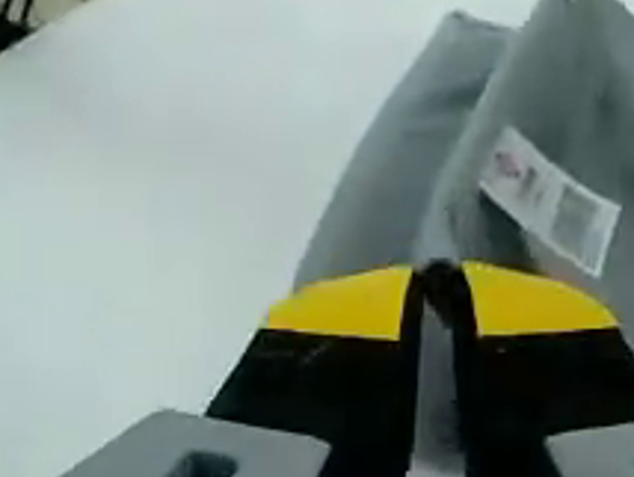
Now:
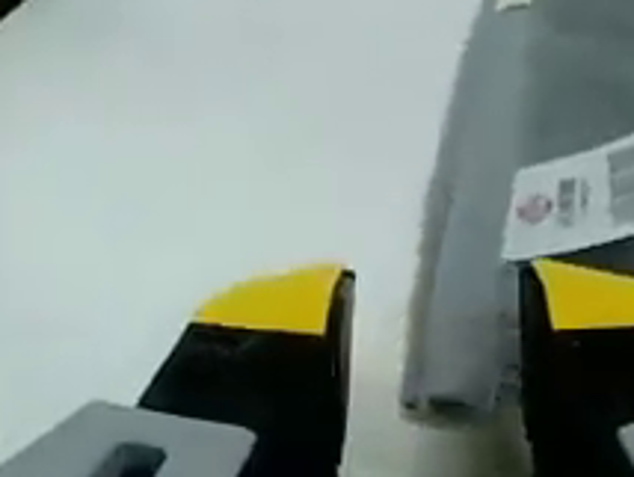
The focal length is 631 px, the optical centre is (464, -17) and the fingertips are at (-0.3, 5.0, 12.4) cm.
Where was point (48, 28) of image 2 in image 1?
[30, 81]
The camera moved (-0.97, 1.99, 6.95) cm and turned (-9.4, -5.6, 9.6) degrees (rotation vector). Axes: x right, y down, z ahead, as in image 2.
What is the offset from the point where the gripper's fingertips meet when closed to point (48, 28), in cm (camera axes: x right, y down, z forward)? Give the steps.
Same point in image 1: (30, 81)
Lens distortion: too large to triangulate
Depth ≈ 24.5 cm
Right of the camera ≈ -19.2 cm
Down from the camera ≈ 2.1 cm
From the fingertips = (right, down, depth) - fingertips = (-19.2, 2.1, 24.5) - (-0.3, 5.0, 12.4) = (-18.9, -2.9, 12.1) cm
Between the fingers? no
